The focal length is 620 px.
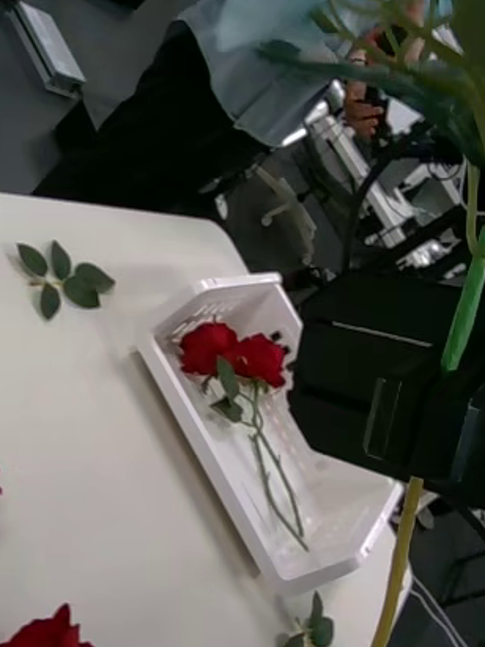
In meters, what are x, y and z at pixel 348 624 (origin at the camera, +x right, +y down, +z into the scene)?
(0.141, 0.400, 0.811)

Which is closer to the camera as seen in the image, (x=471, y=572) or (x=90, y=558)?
(x=90, y=558)

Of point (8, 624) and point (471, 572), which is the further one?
point (471, 572)

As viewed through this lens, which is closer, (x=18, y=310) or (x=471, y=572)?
(x=18, y=310)

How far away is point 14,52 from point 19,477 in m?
2.398

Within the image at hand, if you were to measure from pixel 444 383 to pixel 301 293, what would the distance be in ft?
3.999

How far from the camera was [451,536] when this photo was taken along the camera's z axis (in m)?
3.490

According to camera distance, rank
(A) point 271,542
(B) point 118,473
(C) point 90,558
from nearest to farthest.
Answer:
(C) point 90,558, (B) point 118,473, (A) point 271,542

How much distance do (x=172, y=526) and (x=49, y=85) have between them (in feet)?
7.584

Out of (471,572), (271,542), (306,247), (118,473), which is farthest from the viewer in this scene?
(306,247)

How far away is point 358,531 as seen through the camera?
759mm

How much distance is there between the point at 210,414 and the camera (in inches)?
31.11

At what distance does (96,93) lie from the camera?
279.4cm

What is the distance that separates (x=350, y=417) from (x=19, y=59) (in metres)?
2.672

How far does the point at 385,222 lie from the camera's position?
9.579 feet

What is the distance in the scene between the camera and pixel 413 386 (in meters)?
0.139

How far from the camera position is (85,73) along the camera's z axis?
9.254ft

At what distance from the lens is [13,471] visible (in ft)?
1.692

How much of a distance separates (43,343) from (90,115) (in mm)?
1881

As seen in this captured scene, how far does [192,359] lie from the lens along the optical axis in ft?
2.509

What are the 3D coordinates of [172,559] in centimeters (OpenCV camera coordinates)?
(-7.1, 24.1, 61.4)

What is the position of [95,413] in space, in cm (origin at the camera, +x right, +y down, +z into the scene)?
(-15.5, 9.5, 63.7)

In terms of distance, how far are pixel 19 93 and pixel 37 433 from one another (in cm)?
212.6
